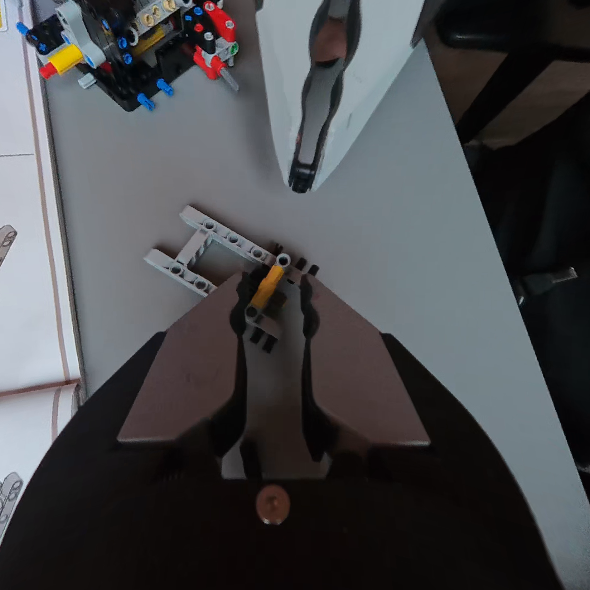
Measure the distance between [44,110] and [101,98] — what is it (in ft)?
0.104

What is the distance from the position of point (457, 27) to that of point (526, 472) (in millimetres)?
392

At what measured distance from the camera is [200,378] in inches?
2.99

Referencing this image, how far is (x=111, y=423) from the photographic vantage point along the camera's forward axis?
2.49 inches

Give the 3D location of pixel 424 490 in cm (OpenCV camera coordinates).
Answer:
(2.5, 3.8, 5.6)

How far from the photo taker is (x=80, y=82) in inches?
6.57

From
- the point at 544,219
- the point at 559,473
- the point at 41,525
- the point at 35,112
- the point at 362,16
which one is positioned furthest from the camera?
the point at 544,219

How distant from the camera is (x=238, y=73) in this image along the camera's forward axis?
7.92 inches

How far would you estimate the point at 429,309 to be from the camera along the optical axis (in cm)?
19.9

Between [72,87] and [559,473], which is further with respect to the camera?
[559,473]

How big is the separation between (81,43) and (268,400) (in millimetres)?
217

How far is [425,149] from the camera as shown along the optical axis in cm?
22.9

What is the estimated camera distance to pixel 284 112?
0.408ft

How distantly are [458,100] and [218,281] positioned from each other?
152.3 centimetres

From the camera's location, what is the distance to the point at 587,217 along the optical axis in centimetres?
23.1

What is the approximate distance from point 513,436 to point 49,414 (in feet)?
0.863

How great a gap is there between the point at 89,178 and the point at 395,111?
8.60 inches

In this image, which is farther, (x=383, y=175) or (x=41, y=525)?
(x=383, y=175)

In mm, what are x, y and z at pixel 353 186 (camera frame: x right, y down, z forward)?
(40, -74, 205)

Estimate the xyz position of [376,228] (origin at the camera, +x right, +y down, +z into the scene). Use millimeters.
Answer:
(54, -45, 202)

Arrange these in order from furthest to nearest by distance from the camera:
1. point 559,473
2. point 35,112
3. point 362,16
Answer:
point 559,473, point 35,112, point 362,16

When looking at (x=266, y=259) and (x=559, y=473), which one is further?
(x=559, y=473)

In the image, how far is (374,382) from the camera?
0.257 ft
